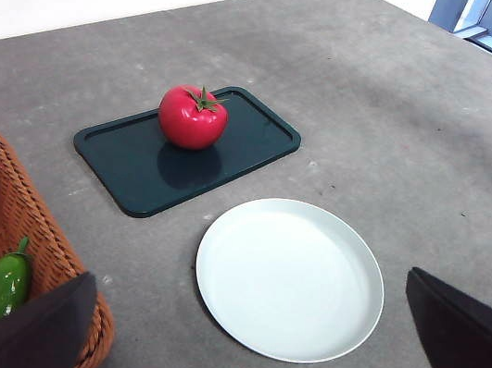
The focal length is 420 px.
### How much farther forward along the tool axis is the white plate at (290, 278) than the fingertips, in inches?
10 inches.

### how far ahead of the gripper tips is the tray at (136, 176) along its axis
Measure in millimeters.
365 millimeters.

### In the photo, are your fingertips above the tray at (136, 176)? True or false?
False.

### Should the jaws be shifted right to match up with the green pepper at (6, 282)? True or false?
False.

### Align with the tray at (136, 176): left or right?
Left.

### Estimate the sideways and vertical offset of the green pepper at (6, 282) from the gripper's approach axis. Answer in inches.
8 inches to the left, 5 inches down.

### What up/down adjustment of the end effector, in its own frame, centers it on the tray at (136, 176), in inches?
4 inches down.

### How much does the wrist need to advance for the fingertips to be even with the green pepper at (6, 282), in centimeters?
18 centimeters.

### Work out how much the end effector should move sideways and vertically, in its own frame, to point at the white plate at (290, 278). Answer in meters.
0.04 meters to the right, 0.17 meters down.

